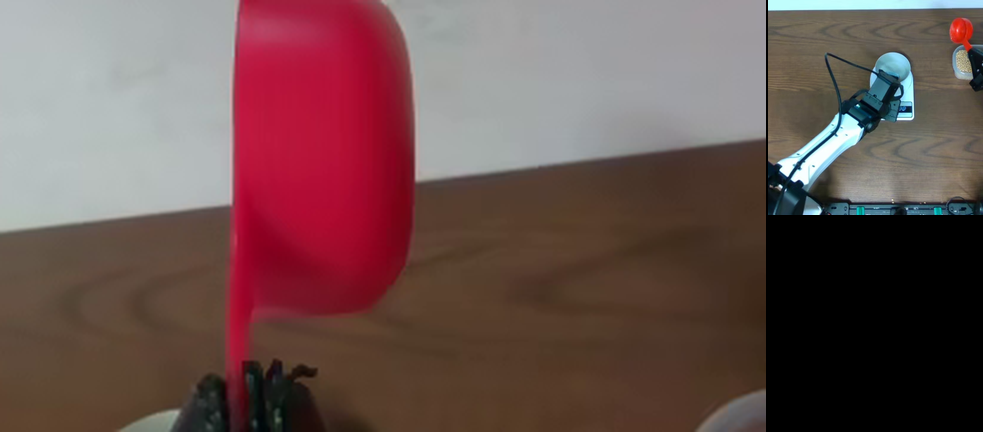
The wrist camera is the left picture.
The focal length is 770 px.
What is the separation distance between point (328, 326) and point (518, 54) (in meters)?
0.21

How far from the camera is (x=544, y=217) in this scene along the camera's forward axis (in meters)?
0.52

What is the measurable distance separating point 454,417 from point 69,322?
0.35 meters

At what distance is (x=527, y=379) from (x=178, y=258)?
0.31 metres

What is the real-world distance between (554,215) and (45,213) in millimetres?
493

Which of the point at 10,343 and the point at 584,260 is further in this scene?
the point at 10,343

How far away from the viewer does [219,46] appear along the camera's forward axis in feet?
1.76

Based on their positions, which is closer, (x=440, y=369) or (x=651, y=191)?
(x=440, y=369)

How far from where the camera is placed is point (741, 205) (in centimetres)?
47.2

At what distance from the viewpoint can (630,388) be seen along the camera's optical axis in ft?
1.35

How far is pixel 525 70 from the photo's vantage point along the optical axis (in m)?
0.50

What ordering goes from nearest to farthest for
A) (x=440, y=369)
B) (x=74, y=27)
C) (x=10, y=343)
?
(x=440, y=369)
(x=74, y=27)
(x=10, y=343)

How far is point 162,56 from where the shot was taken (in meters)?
0.56

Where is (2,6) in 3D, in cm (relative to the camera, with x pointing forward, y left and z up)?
(55.6, 29.7, 16.6)

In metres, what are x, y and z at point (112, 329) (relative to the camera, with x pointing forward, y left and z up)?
(0.590, 0.215, -0.091)

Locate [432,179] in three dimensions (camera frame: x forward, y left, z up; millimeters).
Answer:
(583, -33, 28)

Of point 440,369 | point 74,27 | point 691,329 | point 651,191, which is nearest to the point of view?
point 691,329

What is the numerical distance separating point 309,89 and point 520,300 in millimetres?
392

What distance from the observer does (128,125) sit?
617 millimetres

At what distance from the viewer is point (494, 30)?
1.596ft

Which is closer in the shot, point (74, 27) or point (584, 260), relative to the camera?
point (584, 260)

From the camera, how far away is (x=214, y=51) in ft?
1.78

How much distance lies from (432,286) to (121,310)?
26.2 centimetres
